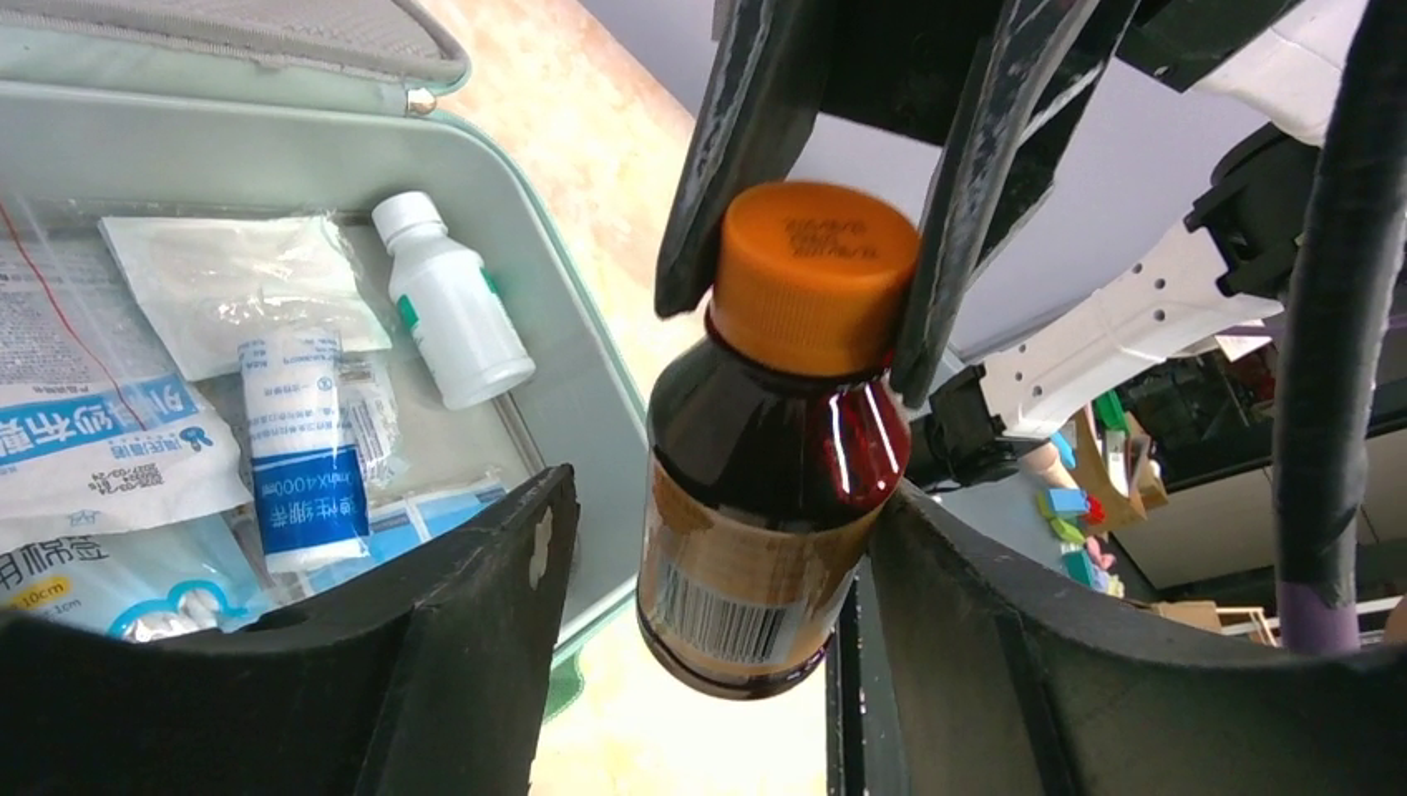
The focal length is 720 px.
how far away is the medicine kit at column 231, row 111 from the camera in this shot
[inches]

roughly 9.6 in

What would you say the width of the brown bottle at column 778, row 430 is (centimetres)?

roughly 4.1 cm

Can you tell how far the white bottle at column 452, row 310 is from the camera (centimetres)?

roughly 32.1 cm

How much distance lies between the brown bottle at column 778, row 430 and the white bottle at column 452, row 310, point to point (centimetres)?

roughly 25.7 cm

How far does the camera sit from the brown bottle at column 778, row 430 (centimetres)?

roughly 10.1 cm

